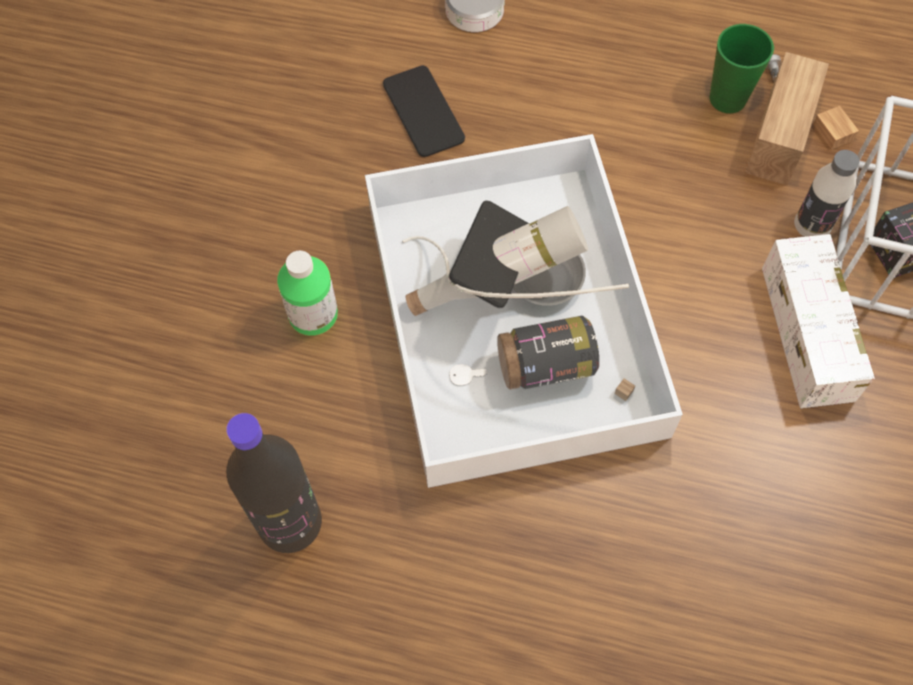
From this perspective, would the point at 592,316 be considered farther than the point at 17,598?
Yes

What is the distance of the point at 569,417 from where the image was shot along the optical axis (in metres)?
1.359

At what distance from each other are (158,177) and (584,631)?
821 mm

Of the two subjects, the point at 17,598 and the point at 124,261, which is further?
the point at 124,261

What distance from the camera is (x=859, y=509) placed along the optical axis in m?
1.309

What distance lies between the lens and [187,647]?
4.093ft

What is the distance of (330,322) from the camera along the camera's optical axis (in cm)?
140.7

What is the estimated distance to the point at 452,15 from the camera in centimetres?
160.8

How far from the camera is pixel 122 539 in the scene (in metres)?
1.302

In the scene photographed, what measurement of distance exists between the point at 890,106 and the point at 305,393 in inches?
31.60

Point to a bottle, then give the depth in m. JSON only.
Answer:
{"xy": [517, 255], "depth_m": 1.344}

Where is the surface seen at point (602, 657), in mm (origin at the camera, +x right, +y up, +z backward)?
(162, -349, -1239)

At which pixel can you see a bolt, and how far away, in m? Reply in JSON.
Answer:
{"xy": [774, 65], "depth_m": 1.570}

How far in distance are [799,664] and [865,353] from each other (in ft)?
1.205

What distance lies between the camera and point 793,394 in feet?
4.504

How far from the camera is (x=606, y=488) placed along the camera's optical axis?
1323 millimetres

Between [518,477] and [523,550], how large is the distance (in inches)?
3.49

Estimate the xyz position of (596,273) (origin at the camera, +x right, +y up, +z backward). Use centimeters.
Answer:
(18.2, 8.9, -144.5)

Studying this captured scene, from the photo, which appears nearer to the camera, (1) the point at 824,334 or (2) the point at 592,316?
(1) the point at 824,334
